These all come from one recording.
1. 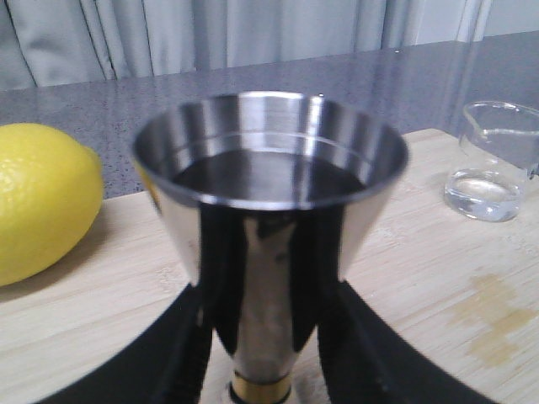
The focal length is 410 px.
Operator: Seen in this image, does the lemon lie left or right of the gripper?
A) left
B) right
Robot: A
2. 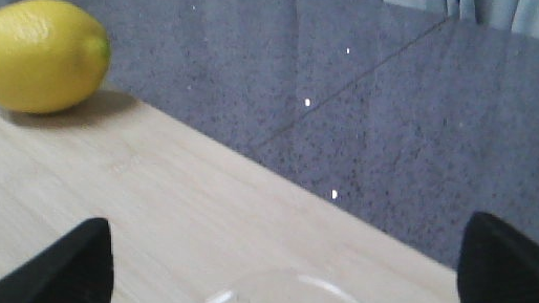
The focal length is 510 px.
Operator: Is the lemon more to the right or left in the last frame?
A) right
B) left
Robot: B
